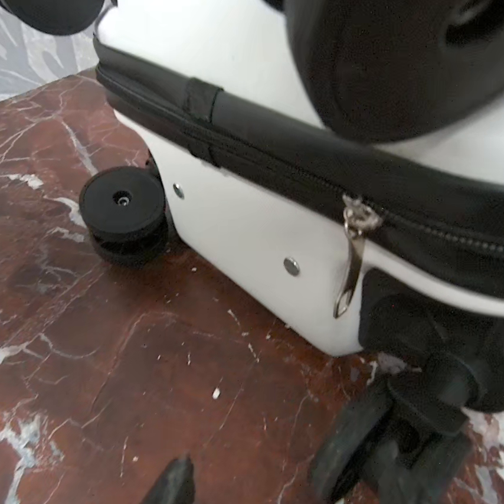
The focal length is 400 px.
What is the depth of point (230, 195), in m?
0.202
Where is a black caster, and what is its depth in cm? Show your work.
Location: (120, 198)
Opposite edges: (115, 167), (132, 267)
Size in pixels = sqrt((132 - 115)^2 + (267 - 167)^2) = 101 px
True size: about 7.5 cm
Distance from the camera = focal length * true size / size in pixels = 400 * 7.5 / 101 = 29.7 cm
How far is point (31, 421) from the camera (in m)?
0.216
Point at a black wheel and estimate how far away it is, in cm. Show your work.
Location: (360, 424)
Opposite edges: (331, 429), (371, 449)
Size in pixels = sqrt((371 - 331)^2 + (449 - 429)^2) = 45 px
True size: about 1.7 cm
Distance from the camera = focal length * true size / size in pixels = 400 * 1.7 / 45 = 15.1 cm
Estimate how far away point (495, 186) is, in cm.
9.9
